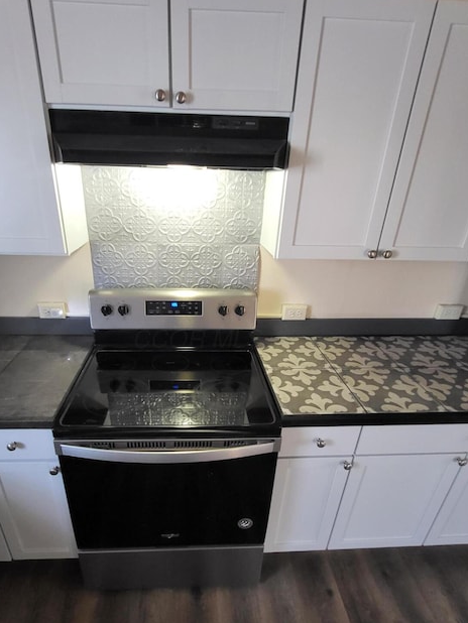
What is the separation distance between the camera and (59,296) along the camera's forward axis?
1.61m

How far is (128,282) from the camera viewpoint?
1.60 metres

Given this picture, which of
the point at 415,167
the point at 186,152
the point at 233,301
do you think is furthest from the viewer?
the point at 233,301

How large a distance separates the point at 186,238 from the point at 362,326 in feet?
3.35

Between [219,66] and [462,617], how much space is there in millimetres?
2395

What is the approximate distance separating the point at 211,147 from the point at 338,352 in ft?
3.58

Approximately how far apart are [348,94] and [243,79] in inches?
13.8

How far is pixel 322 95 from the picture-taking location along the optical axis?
122 cm

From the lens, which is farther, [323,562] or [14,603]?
[323,562]

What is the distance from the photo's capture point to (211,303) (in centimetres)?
159

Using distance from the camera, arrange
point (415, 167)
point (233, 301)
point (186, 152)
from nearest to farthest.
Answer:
point (186, 152) → point (415, 167) → point (233, 301)

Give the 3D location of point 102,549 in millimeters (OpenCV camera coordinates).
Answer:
(-546, 987, 1288)

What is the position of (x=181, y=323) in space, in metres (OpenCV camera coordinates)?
(-0.26, 0.06, 1.59)

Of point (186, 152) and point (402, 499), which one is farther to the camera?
point (402, 499)

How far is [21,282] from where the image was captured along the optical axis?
1.57 m

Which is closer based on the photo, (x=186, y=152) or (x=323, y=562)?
(x=186, y=152)

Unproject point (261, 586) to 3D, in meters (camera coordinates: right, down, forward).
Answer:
(0.12, 1.29, 1.52)

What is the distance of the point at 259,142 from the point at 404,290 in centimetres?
112

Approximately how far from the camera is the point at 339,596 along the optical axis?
1.53 meters

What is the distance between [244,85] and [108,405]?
1195 mm

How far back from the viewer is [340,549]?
66.1 inches

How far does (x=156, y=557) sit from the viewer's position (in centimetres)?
133

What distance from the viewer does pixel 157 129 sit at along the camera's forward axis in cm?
115
